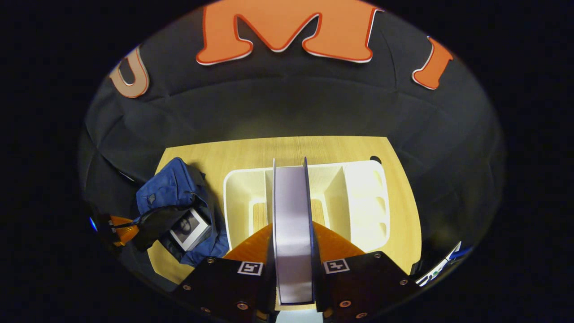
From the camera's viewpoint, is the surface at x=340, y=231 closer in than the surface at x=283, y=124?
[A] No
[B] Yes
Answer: B
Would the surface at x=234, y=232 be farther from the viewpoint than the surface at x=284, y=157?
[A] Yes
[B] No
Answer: B
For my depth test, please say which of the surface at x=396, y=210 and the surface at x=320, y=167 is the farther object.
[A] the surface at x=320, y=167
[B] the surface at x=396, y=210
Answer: B
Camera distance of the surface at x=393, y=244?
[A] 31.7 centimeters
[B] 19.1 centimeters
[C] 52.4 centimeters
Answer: A
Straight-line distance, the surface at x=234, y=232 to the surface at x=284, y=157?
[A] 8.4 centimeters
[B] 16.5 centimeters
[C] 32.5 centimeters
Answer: C
